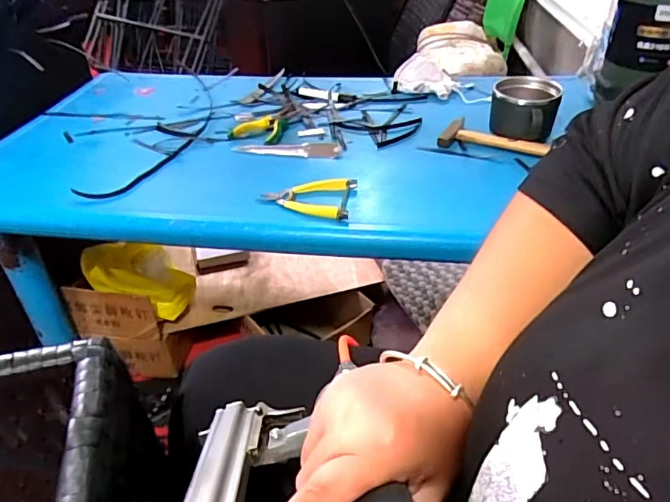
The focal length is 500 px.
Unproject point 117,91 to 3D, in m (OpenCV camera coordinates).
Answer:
(-0.481, -0.355, 1.096)

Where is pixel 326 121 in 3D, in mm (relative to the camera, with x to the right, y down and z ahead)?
(-17, -246, 938)

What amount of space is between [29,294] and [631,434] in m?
0.971

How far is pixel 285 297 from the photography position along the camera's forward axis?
3.625ft

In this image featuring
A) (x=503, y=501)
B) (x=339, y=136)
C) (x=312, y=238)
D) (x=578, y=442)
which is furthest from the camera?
(x=339, y=136)

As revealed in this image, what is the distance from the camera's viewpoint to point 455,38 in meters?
1.957

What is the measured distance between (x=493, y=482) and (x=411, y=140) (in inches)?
28.14

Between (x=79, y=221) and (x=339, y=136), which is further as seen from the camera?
(x=339, y=136)

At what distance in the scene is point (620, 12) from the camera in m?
0.704

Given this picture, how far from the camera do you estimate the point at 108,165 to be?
0.820 meters

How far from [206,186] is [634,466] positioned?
682mm

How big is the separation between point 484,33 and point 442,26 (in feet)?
0.565

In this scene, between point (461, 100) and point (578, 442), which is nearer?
point (578, 442)

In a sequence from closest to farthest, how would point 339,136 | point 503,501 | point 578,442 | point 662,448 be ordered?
1. point 662,448
2. point 578,442
3. point 503,501
4. point 339,136

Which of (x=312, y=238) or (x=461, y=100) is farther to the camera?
(x=461, y=100)

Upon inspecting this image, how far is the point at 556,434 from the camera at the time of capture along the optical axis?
0.189 metres

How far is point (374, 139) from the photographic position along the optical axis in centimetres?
86.6

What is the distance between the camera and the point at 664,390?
0.545 ft

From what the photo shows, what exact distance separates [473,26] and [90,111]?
1624mm

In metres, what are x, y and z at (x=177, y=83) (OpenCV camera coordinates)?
(-0.362, -0.387, 1.138)

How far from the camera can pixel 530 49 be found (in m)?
1.954

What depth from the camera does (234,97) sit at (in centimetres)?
105.3

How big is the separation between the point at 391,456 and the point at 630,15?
0.715 m
